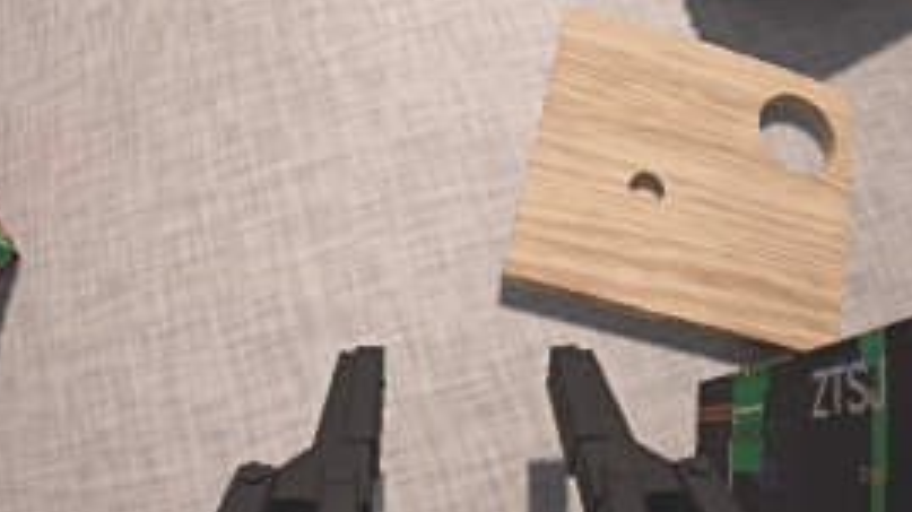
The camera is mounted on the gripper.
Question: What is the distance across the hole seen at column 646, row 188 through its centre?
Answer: 1.1 cm.

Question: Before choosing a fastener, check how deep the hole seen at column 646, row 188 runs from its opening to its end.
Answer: 0.4 cm.

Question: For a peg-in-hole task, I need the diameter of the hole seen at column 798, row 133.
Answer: 2.9 cm.

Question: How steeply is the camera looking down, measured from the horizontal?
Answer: 74°.

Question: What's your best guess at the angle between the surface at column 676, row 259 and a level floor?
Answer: 0°.

